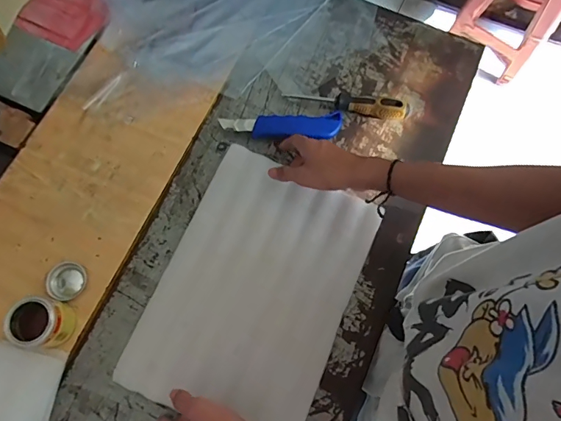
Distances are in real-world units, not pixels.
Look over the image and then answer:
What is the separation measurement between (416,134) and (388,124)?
0.148 feet

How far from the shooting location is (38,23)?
26.21 inches

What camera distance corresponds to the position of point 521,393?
23.2 cm

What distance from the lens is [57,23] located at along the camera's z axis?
663 millimetres

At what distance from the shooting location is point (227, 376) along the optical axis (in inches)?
20.70

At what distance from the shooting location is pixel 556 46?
1691mm

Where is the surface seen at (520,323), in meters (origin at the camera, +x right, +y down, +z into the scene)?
(0.150, 0.070, 0.262)

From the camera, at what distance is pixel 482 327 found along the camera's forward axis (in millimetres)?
295

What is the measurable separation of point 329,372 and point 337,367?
0.041 feet

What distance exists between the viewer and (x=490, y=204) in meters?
0.431

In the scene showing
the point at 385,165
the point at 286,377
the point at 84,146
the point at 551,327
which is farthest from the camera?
the point at 84,146

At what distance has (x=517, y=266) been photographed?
0.321m

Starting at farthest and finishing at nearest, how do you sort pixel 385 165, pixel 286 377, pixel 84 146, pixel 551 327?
pixel 84 146 → pixel 286 377 → pixel 385 165 → pixel 551 327

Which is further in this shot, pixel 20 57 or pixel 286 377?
pixel 20 57

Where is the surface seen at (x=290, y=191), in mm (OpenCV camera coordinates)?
(14, -26, 578)

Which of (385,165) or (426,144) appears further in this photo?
(426,144)

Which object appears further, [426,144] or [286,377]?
[426,144]

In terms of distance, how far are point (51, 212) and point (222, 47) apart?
13.68 inches

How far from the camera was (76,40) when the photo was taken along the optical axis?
2.138 feet

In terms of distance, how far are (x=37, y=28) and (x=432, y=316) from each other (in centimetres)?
70.8

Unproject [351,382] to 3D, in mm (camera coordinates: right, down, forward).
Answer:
(89, 216, 529)

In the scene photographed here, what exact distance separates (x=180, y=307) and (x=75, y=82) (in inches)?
14.93

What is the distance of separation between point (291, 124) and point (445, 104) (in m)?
0.239
